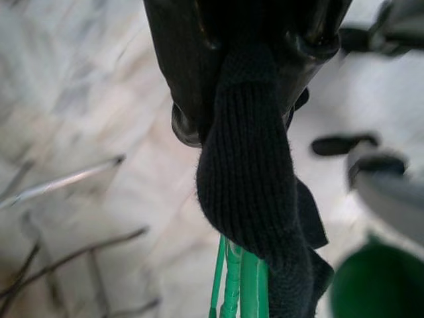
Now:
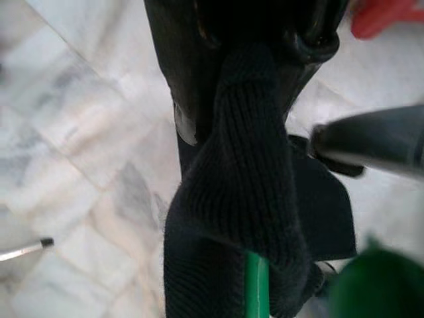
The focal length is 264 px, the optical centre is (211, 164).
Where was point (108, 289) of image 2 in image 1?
[176, 195]
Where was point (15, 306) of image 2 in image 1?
[105, 211]
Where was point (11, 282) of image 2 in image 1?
[97, 193]
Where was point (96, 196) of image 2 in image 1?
[153, 115]
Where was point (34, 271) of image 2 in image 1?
[113, 184]
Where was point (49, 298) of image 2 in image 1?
[129, 204]
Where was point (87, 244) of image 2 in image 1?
[152, 159]
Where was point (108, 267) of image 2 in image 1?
[173, 176]
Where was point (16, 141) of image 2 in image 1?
[73, 71]
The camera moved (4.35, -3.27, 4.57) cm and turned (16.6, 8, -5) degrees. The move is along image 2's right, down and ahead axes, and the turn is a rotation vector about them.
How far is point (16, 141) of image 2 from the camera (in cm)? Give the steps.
In image 1: (73, 71)
Lens distortion: small
With the camera's turn undone = (73, 71) rotated by (-16.6, -8, 5) degrees = (39, 134)
Disparity in x = 39 - 16 = 23 px
Pixels from centre = 39 - 211 = -172 px
Depth = (focal length * move right - pixels from centre * move ahead) / disparity = (264 * 4.35 - (-172) * 4.57) / 23 = (1148.4 - (-786.04)) / 23 = 1934.44 / 23 = 84.1 cm
